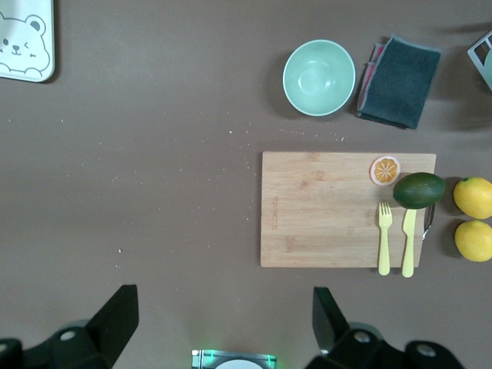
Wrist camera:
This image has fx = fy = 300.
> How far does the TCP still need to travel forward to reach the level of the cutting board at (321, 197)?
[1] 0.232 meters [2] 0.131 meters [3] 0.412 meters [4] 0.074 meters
3
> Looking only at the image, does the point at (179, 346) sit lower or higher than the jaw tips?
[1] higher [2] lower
2
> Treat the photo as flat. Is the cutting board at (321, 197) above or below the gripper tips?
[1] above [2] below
1
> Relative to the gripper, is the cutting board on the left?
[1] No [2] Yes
1
